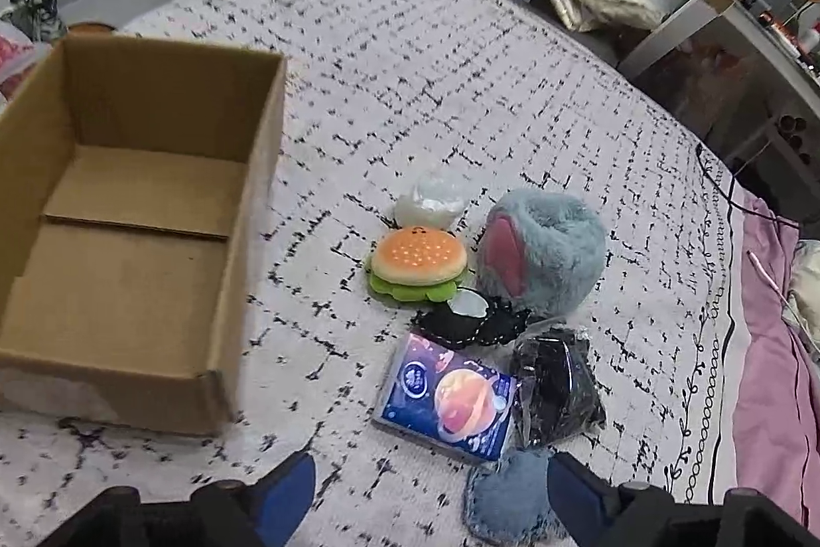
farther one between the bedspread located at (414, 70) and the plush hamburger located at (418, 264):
bedspread
